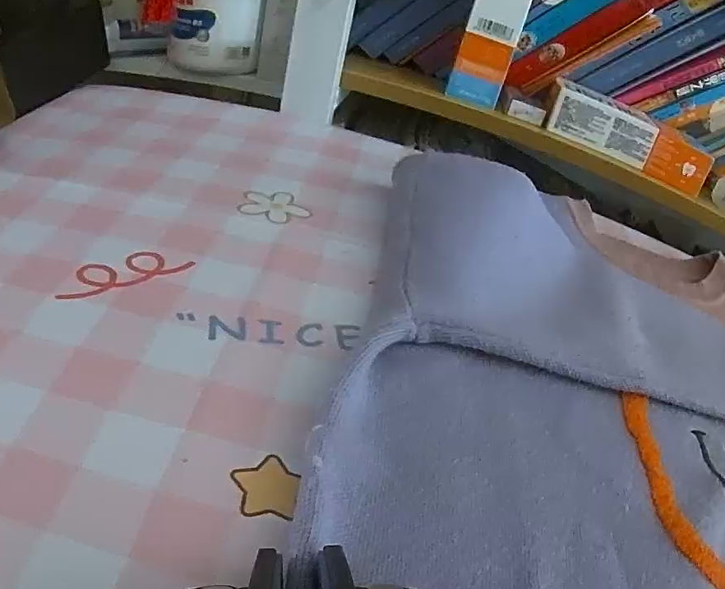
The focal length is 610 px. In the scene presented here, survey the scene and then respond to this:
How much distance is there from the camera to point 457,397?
22.9 centimetres

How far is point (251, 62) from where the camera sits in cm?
51.8

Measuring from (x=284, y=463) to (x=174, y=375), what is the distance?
54 millimetres

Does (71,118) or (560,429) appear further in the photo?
(71,118)

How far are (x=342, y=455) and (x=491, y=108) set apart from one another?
36.5 centimetres

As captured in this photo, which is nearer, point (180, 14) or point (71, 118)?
point (71, 118)

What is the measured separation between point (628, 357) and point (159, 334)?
21.2cm

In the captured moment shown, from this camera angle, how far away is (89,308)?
231 mm

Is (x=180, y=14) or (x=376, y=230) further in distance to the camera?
(x=180, y=14)

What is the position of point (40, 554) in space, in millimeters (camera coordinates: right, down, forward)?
(-90, 70, 142)

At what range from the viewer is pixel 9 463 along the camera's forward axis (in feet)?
0.535

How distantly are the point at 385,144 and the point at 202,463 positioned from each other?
32.6 cm

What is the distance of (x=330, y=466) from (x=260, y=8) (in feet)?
1.448

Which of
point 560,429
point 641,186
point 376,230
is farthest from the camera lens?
point 641,186

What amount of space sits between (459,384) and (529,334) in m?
0.049

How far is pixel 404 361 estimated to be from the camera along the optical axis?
0.238 metres

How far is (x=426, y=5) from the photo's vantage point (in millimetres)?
476

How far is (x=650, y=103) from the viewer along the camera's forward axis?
48.4 cm

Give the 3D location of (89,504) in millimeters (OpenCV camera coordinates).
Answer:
(-81, 60, 160)

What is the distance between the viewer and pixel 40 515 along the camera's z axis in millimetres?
152

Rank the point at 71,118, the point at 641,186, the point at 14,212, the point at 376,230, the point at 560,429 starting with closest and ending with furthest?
the point at 560,429, the point at 14,212, the point at 376,230, the point at 71,118, the point at 641,186

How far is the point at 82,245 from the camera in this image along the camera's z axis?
26.7cm

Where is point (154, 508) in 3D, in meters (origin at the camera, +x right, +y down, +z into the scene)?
(-0.061, 0.062, 0.165)
